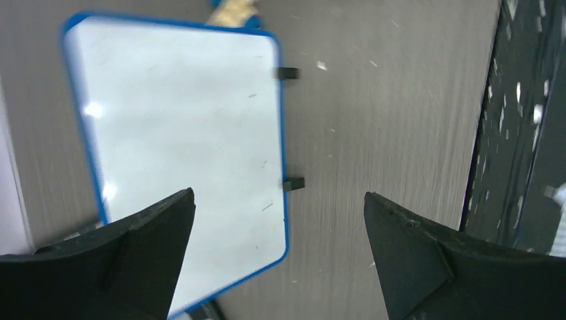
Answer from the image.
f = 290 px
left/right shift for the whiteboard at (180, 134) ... left by 9.9 centimeters
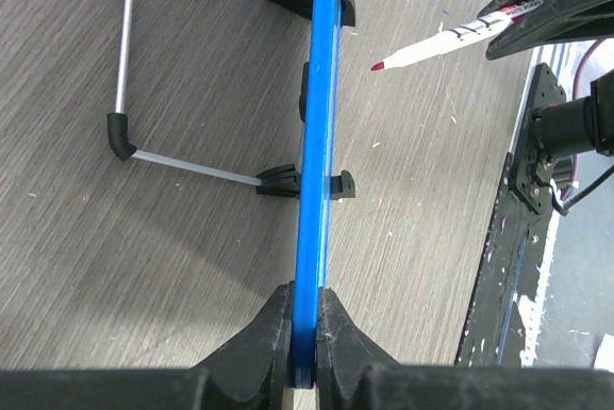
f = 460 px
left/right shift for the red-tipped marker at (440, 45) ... right by 6.7 centimeters
